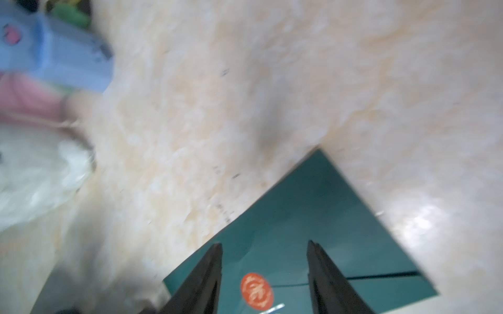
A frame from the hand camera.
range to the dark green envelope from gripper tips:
2.3 inches
